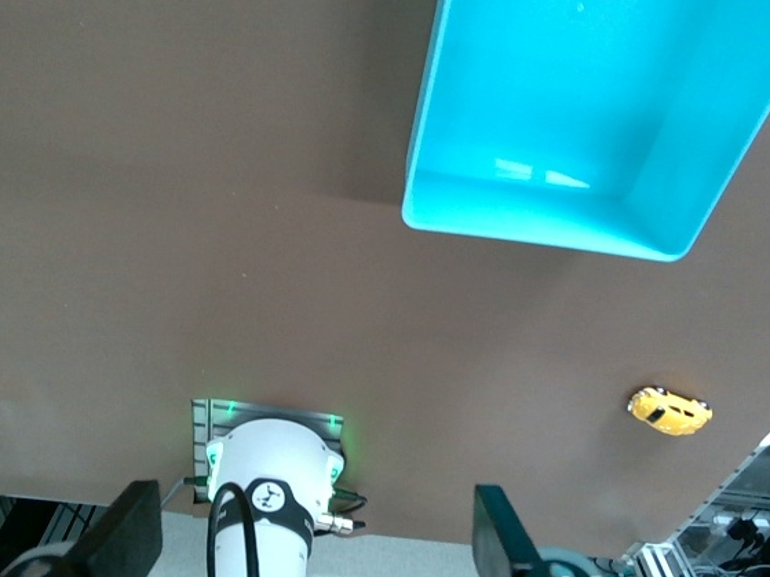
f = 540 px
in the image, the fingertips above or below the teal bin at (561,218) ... Below.
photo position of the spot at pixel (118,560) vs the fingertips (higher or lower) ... Lower.
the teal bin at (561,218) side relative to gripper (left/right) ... Right.
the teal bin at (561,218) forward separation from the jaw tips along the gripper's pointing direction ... 12 inches.
